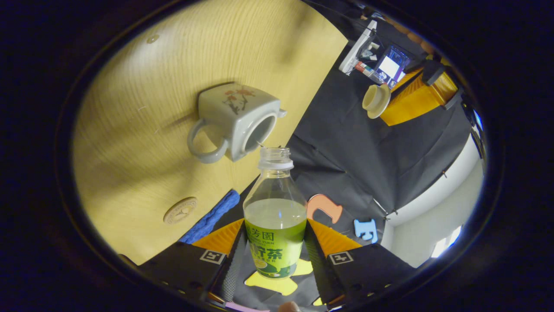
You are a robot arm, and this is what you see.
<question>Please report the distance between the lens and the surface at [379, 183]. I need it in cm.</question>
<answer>Measured from the camera, the surface at [379, 183] is 94.9 centimetres away.</answer>
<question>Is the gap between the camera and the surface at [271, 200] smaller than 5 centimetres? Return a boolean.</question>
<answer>false</answer>
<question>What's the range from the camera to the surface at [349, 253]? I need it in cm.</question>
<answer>From the lens, the surface at [349, 253] is about 6.4 centimetres away.</answer>
